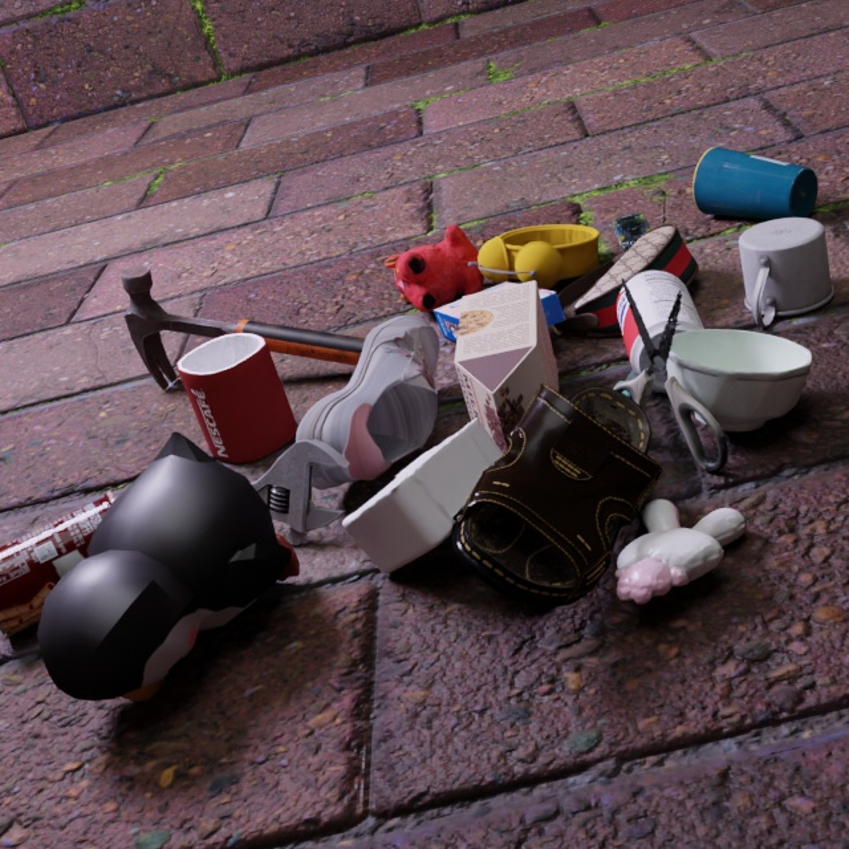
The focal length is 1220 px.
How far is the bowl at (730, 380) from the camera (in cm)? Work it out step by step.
Endpoints: (667, 371), (810, 371)
Actual size ≈ 11.4 cm
Apparent size = 810 - 667 = 143 px
Distance from the camera = focal length × actual size / apparent size = 1220 × 11.4 / 143 = 97.3 cm
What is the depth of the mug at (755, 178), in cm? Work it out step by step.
Endpoints: (693, 176), (816, 203)
Actual size ≈ 13.9 cm
Apparent size = √((816 - 693)² + (203 - 176)²) = 126 px
Distance from the camera = focal length × actual size / apparent size = 1220 × 13.9 / 126 = 134.6 cm
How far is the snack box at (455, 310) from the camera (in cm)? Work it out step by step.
Endpoints: (434, 320), (560, 301)
Actual size ≈ 12.8 cm
Apparent size = √((560 - 434)² + (320 - 301)²) = 127 px
Distance from the camera = focal length × actual size / apparent size = 1220 × 12.8 / 127 = 123.0 cm
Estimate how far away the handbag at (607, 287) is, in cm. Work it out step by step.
Endpoints: (567, 326), (686, 244)
Actual size ≈ 14.7 cm
Apparent size = √((686 - 567)² + (326 - 244)²) = 145 px
Distance from the camera = focal length × actual size / apparent size = 1220 × 14.7 / 145 = 123.7 cm
